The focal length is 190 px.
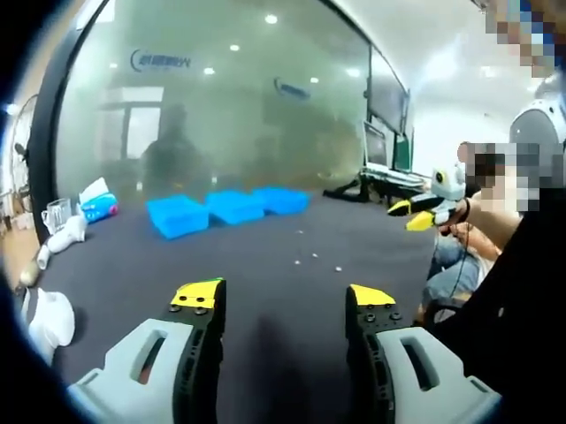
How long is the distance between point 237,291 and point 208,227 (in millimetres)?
241

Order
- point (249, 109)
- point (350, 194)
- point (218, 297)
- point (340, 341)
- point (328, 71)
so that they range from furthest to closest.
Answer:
point (328, 71)
point (350, 194)
point (249, 109)
point (340, 341)
point (218, 297)

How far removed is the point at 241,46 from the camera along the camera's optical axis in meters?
0.569

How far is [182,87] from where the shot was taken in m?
0.488

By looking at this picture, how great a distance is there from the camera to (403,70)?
1.685 meters

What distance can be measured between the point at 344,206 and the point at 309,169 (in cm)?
38.9

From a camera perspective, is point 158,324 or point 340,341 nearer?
point 158,324

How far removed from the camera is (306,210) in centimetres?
61.7

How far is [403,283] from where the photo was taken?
23.3 cm

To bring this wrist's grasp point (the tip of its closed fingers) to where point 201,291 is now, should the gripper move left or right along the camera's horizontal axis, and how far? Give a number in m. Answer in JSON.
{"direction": "left", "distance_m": 0.041}

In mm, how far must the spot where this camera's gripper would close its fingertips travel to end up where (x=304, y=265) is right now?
176

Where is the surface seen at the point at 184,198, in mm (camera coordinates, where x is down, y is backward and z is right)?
(-17, -463, -289)

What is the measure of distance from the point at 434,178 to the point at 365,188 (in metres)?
0.528

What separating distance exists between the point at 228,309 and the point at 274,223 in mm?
302

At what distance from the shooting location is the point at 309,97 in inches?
35.42

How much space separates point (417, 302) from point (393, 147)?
149.9cm

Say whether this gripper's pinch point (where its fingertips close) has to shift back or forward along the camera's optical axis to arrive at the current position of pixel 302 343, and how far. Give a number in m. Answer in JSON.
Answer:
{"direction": "forward", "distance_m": 0.021}

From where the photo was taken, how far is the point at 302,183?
3.334ft

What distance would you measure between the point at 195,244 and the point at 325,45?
1306 mm

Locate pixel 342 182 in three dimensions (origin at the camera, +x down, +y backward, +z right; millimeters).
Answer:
(-158, -1296, 382)

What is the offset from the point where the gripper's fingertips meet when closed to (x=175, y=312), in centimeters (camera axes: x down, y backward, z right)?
(-0.6, 6.6, -4.5)

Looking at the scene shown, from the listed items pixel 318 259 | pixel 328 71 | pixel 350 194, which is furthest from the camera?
pixel 328 71

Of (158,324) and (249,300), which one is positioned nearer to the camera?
(158,324)

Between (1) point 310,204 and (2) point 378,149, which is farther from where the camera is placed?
(2) point 378,149

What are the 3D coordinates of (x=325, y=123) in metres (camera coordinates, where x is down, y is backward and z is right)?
(-0.481, -1.025, 0.213)

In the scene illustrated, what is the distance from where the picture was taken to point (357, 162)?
138.8cm

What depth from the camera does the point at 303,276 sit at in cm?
26.3
